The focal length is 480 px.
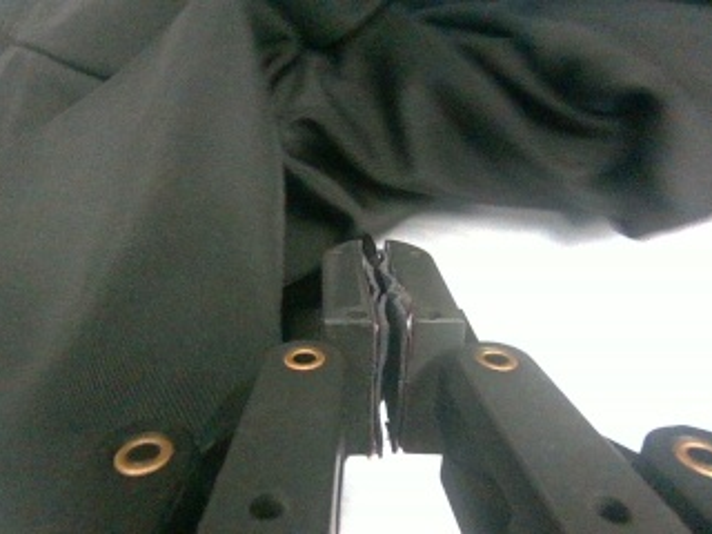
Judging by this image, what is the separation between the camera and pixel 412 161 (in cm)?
15.0

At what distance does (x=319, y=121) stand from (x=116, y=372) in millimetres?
97

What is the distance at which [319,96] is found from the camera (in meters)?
0.16

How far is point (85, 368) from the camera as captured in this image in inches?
3.66

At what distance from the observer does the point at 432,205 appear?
0.15 metres

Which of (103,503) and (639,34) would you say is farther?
(639,34)

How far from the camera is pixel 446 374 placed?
2.97 inches

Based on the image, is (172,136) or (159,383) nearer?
(159,383)

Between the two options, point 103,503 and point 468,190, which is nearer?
point 103,503

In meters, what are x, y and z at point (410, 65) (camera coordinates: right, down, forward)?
(0.018, -0.068, 0.163)

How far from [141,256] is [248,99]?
63mm

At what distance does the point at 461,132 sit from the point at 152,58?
9.8cm

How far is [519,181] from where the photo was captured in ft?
0.50

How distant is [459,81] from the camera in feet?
0.51

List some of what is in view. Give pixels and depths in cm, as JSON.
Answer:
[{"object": "black cloth", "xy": [78, 277], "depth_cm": 10.3}]

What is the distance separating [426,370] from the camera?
79mm

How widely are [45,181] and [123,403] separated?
0.243 feet

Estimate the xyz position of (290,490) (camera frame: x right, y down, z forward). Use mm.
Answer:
(-7, 24, 51)
